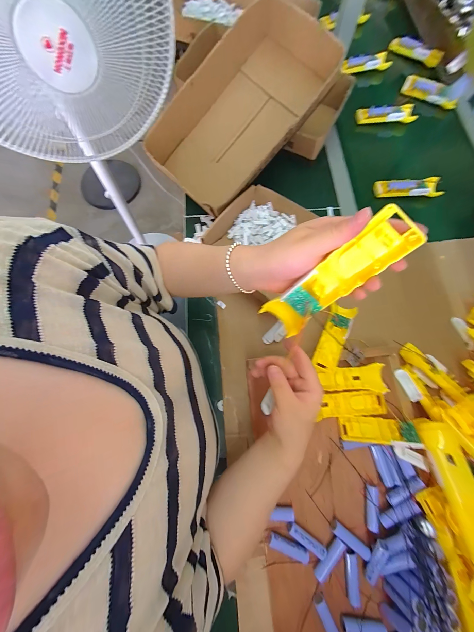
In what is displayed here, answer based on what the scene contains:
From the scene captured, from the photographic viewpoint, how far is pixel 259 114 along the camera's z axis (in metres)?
0.550

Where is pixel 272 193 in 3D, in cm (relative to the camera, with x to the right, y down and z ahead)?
(8.3, -28.6, 52.1)

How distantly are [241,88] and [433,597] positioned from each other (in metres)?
1.011

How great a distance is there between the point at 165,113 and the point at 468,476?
858mm

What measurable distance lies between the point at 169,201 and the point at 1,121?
1081 mm

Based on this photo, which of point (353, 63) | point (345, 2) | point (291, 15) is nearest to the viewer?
point (291, 15)

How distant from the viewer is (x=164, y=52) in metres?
0.423

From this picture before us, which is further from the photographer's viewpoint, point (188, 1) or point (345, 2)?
point (188, 1)

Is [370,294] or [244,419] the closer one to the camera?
[244,419]

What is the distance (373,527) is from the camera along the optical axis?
37.4 centimetres

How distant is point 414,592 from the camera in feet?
1.053

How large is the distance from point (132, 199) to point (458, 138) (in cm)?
146.7

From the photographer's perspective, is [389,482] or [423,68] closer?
[389,482]

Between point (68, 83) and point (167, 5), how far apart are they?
8.54 inches

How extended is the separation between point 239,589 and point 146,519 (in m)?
0.359

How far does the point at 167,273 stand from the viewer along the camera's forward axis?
343mm

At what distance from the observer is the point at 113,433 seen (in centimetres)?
18.3

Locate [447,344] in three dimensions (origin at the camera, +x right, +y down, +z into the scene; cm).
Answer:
(46.4, 6.3, 49.3)

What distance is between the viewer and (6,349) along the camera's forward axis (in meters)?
0.153

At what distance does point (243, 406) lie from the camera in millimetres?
438

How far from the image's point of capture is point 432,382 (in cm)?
45.0

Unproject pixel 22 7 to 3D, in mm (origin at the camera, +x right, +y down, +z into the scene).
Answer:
(-276, -397, 288)

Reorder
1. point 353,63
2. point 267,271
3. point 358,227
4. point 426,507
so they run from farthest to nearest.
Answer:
1. point 353,63
2. point 426,507
3. point 267,271
4. point 358,227
